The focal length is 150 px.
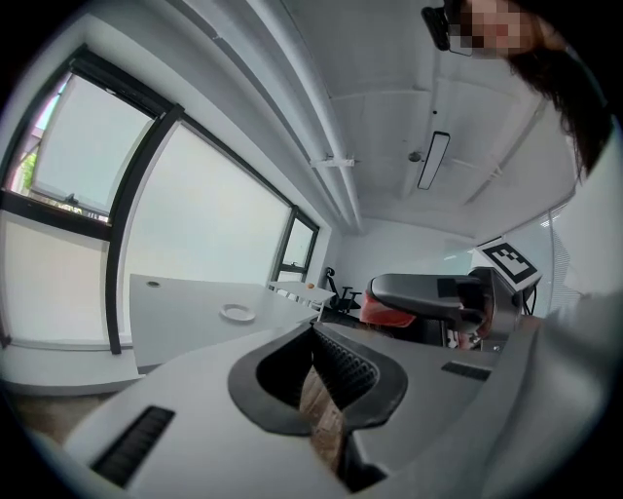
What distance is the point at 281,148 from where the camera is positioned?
1108 millimetres

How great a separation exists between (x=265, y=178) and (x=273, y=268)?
107.6cm

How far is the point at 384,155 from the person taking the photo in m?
2.159

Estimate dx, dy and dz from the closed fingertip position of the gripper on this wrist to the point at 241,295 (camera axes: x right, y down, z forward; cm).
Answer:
(-40.8, 21.5, 66.9)

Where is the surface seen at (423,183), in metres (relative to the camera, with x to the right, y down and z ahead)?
(1.796, -1.048, 1.904)

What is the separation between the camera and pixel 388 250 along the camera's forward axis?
3.191 metres

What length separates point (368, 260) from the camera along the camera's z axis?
3.280 metres

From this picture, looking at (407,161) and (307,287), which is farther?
(407,161)

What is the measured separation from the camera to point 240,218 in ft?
4.318

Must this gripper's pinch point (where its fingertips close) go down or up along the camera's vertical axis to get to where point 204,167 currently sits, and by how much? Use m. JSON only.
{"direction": "up", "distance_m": 0.675}

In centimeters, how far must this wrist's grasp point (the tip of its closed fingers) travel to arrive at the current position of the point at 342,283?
340.9

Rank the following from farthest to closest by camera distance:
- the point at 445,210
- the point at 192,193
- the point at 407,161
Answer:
the point at 445,210 → the point at 407,161 → the point at 192,193

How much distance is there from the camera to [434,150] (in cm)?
127.3

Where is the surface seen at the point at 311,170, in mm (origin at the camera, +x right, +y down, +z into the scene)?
(4, -819, 1414)

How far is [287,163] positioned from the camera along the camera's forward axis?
4.022 ft

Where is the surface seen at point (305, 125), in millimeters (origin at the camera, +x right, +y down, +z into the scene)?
(-45, -876, 859)

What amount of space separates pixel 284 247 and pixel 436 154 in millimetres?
2295

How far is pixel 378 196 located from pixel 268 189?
2850 mm

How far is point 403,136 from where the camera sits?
1.674 m

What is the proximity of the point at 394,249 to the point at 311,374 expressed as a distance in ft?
9.947

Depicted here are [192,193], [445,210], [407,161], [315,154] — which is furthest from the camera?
[445,210]

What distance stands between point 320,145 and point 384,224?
2.785 metres

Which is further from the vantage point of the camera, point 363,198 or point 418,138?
point 363,198

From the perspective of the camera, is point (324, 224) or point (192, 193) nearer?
point (192, 193)

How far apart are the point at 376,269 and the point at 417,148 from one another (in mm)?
2531

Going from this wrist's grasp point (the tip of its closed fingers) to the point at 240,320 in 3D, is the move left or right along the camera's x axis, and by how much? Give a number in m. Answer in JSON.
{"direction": "left", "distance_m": 0.279}

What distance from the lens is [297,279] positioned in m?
2.459
